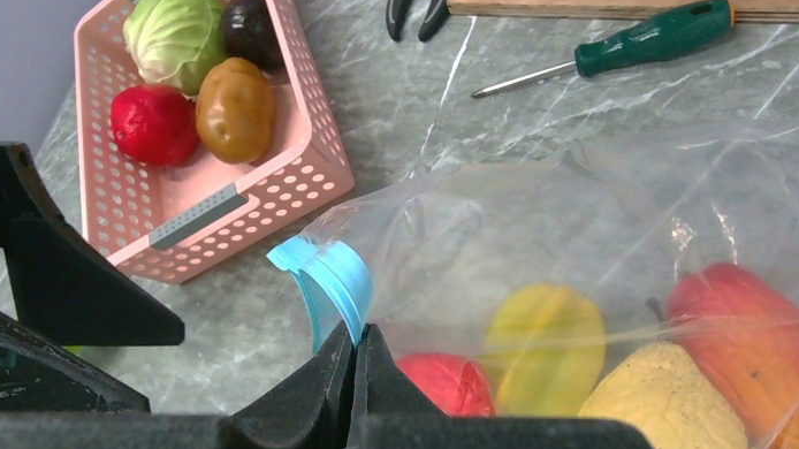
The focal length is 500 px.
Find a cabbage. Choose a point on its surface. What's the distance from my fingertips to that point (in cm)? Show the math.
Where the fingertips would meet: at (358, 332), depth ~ 14.9 cm
Cabbage: at (174, 36), depth ~ 43.1 cm
Forward = object depth - fingertip depth = 43.1 - 14.9 = 28.2 cm
Right of the fingertips ~ -17.1 cm
Down from the fingertips ~ -22.1 cm
Straight-line distance = sqrt(forward**2 + right**2 + down**2) = sqrt(28.2**2 + (-17.1)**2 + (-22.1)**2) = 39.7 cm
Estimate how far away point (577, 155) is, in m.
0.326
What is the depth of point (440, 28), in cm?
40.2
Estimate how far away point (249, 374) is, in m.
0.388
